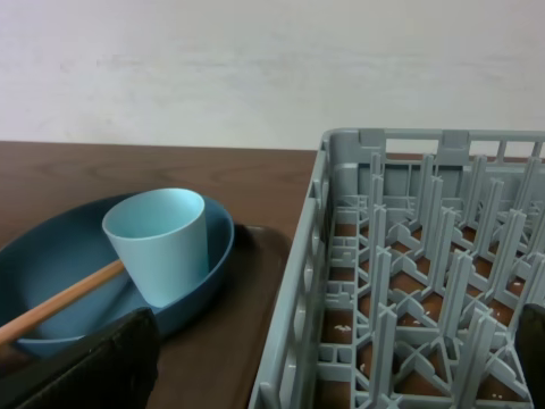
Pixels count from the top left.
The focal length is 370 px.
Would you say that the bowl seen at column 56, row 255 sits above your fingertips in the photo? Yes.
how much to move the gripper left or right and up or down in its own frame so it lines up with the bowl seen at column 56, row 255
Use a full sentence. To center the bowl seen at column 56, row 255 on the tool axis, the gripper moves 10.0 inches to the left and 4.4 inches down.
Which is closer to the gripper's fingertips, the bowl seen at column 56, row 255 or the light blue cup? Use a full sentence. For the bowl versus the light blue cup, the item nearer the tool tip is the light blue cup.
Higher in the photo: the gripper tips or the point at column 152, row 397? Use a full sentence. The gripper tips are higher in the photo.
